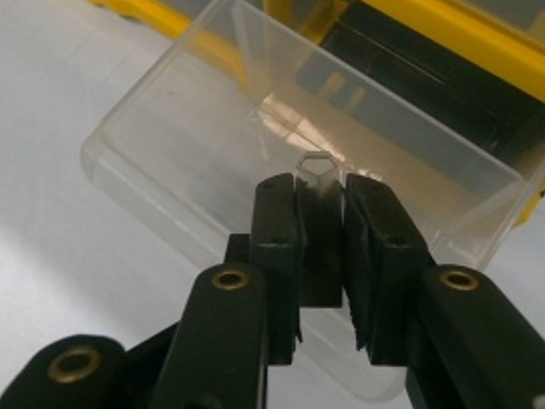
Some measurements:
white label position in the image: not found
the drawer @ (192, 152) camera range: 9.6 inches
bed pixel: not in this picture
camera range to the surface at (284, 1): 7.4 inches
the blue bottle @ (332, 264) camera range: not in view
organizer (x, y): (505, 51)
